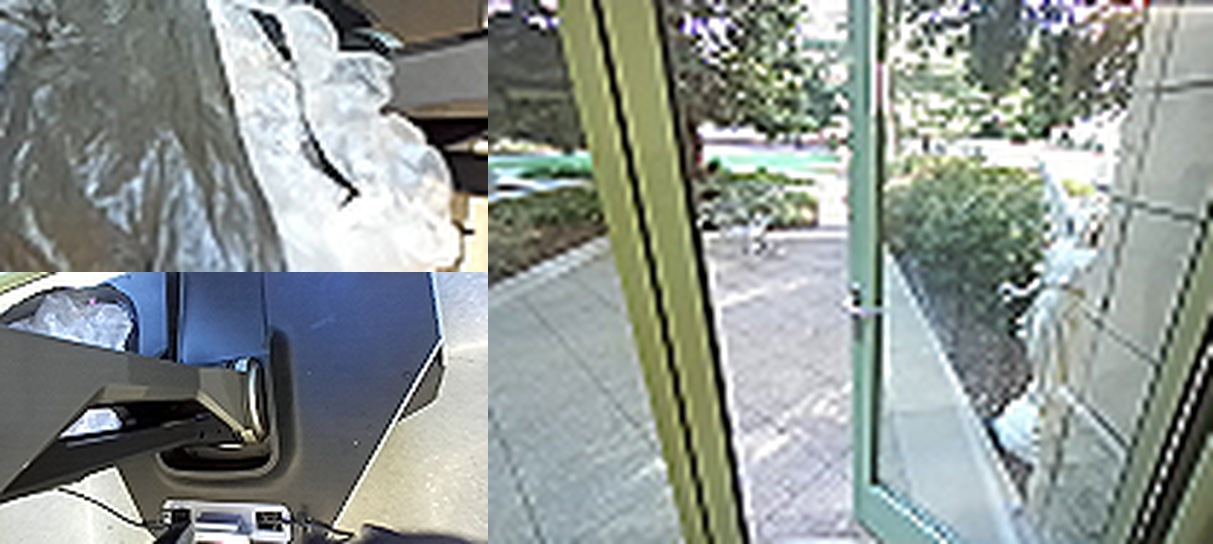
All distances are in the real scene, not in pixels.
Q1. Point (443,222) is how far from point (387,25)?
A1. 428 millimeters or so.

Q2. Point (476,2) is how far from point (415,63)?
A2. 413 millimeters or so.

Q3. Point (443,16) is how far from point (452,2)?
A3. 19 millimeters or so.

Q4. What distance separates point (476,2) from the camera?
A4. Looks like 540 millimeters.

Q5. Depth reading at point (443,16)?
A5. 556 millimeters or so.

Q6. Depth reading at point (438,53)?
A6. I'd estimate 192 millimeters.

